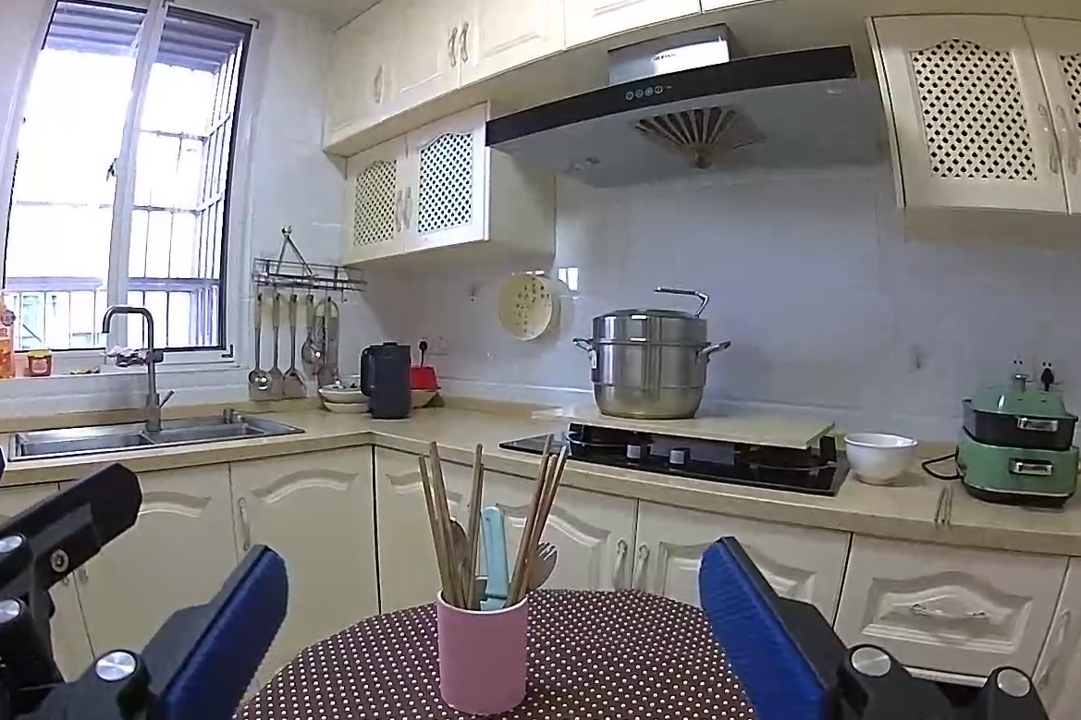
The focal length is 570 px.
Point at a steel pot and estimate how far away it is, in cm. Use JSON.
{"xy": [652, 356], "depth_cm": 123.4}
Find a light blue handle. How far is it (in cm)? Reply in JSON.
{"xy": [492, 527], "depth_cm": 54.1}
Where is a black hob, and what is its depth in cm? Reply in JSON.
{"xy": [816, 472], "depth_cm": 101.2}
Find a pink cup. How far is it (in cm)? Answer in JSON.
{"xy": [482, 648], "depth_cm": 45.5}
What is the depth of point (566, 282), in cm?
180.9
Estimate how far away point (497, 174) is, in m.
1.60
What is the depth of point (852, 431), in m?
1.23
